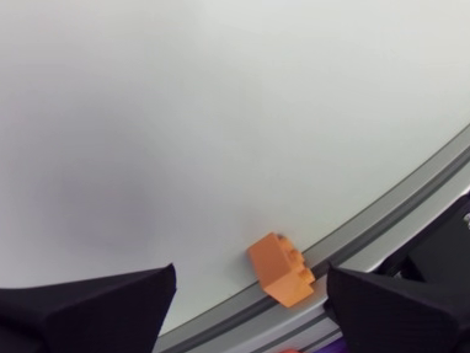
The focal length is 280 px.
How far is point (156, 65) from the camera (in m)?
0.095
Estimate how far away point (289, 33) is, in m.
0.100
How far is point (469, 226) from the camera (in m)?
0.127
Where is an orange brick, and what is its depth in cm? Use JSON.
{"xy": [281, 267], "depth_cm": 14.4}
